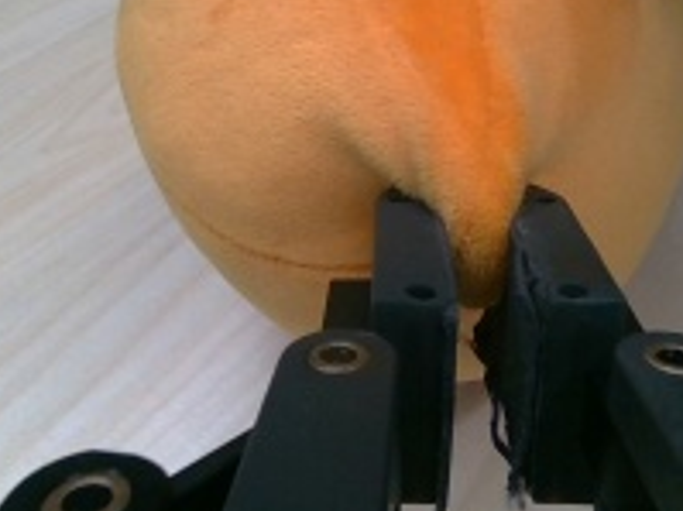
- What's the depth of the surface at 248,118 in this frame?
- 9.7 cm
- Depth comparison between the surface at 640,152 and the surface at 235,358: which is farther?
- the surface at 235,358
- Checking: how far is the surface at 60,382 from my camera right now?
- 20.8 cm
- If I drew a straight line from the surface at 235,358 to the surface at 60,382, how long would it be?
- 4.7 cm
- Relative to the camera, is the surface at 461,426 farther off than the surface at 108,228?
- no
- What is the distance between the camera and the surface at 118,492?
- 6.2 cm
